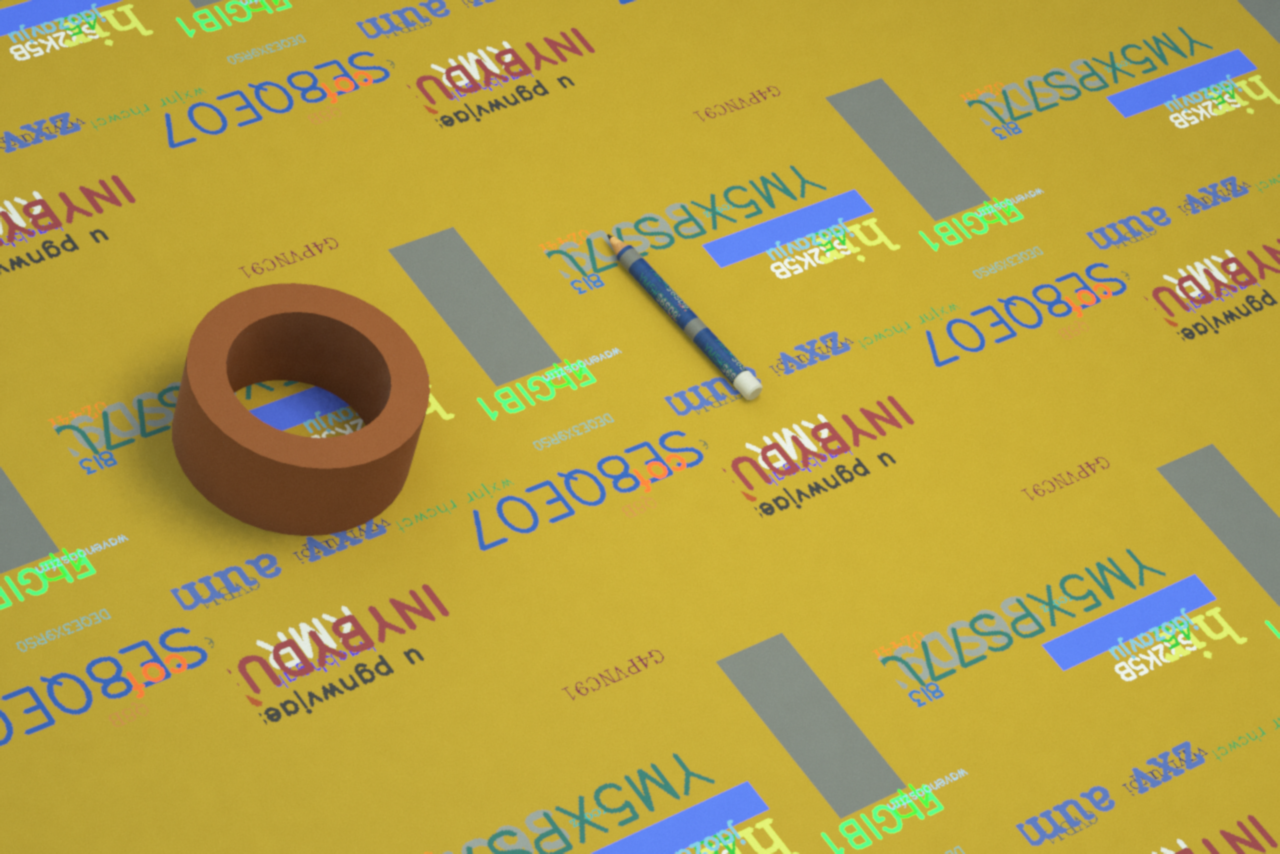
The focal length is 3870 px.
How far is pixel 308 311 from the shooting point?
5.849 feet

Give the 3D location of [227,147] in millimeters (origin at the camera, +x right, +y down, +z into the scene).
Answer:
(-204, -138, 1908)

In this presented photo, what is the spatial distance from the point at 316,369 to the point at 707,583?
20.9cm

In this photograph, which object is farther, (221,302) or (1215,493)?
(1215,493)

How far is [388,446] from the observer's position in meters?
1.740

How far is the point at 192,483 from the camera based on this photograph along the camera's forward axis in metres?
1.762

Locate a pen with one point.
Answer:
[686,319]

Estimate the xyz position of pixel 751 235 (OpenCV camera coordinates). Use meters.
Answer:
(0.056, -0.097, 1.953)

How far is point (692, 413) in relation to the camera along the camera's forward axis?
186.3 cm

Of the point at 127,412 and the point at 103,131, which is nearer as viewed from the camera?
the point at 127,412

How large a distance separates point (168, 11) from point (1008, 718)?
56.5 centimetres

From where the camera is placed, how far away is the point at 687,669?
5.768 ft

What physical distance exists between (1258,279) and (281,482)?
573 millimetres

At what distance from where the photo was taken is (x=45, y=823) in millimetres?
1623

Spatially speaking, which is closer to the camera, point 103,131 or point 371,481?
point 371,481

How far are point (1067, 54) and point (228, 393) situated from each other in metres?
0.585

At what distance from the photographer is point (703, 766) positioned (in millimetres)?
1724

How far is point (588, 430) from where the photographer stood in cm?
184.0
